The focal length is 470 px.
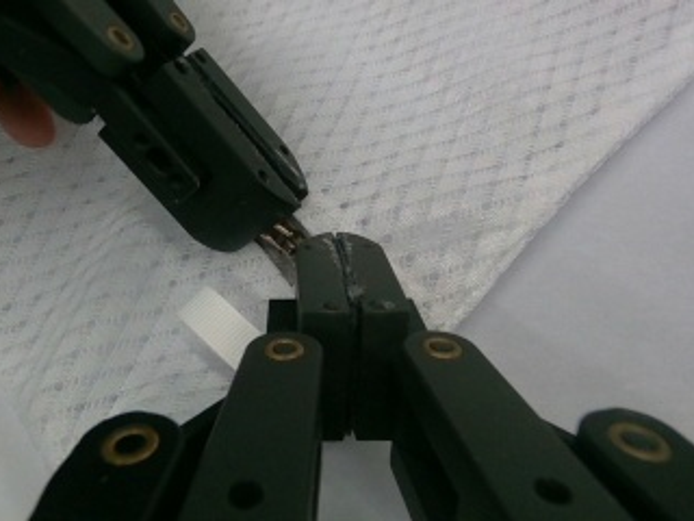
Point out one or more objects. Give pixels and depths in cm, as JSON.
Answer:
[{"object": "small white label", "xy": [217, 326], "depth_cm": 11.3}]

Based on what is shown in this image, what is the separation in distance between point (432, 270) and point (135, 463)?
0.08 m

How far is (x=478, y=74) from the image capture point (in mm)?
137

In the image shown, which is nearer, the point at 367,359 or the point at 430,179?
the point at 367,359

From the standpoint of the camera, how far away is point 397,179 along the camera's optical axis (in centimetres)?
12.5

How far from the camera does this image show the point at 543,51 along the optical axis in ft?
0.45

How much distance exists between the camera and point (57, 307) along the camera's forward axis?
0.12 m

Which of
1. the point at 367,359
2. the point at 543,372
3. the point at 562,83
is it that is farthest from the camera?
the point at 562,83

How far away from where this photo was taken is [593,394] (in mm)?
102

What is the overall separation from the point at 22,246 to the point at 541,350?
13.7cm

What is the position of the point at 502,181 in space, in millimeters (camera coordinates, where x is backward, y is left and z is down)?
(-123, -39, -20)

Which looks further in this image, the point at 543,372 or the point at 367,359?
the point at 543,372

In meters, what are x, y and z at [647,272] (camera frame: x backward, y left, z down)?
(-0.111, -0.067, 0.003)

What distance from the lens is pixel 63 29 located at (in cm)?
7.6

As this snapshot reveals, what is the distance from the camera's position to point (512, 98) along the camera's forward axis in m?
0.13

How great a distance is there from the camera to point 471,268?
0.374 ft

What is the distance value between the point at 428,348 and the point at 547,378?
0.05 meters

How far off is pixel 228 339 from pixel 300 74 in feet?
0.27
